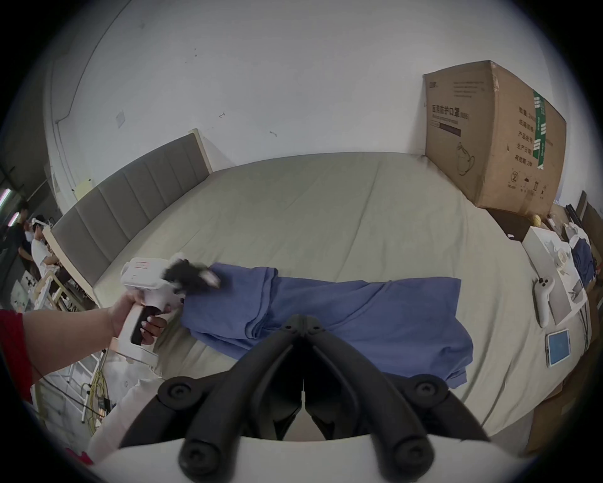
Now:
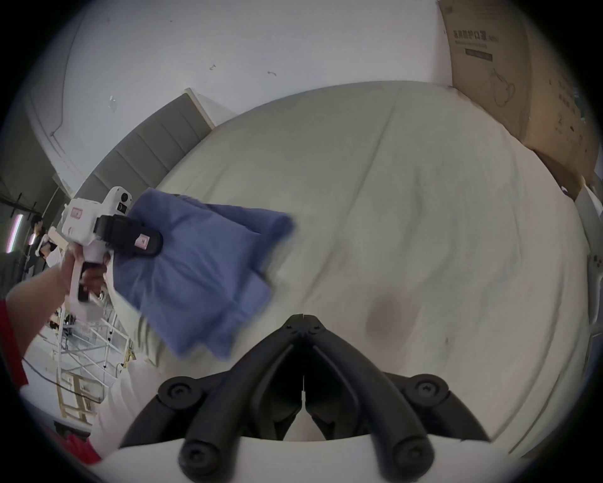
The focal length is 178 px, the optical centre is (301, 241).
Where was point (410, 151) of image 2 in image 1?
[381, 227]
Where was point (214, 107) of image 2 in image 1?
[216, 153]
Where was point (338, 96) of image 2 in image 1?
[329, 167]
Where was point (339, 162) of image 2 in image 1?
[332, 234]
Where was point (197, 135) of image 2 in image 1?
[196, 177]
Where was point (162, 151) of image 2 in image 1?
[164, 185]
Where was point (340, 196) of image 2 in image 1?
[333, 260]
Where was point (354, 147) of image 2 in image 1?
[342, 223]
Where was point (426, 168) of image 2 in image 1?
[391, 241]
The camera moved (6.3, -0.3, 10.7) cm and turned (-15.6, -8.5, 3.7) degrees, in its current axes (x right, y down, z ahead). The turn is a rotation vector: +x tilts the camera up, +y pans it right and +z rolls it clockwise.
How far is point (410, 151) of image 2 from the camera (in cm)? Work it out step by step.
Match in image 1: (381, 227)
Lens distortion: too large to triangulate
Estimated depth ≈ 22.6 cm
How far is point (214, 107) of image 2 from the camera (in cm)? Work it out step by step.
Match in image 1: (216, 153)
Lens distortion: too large to triangulate
Estimated depth ≈ 90.9 cm
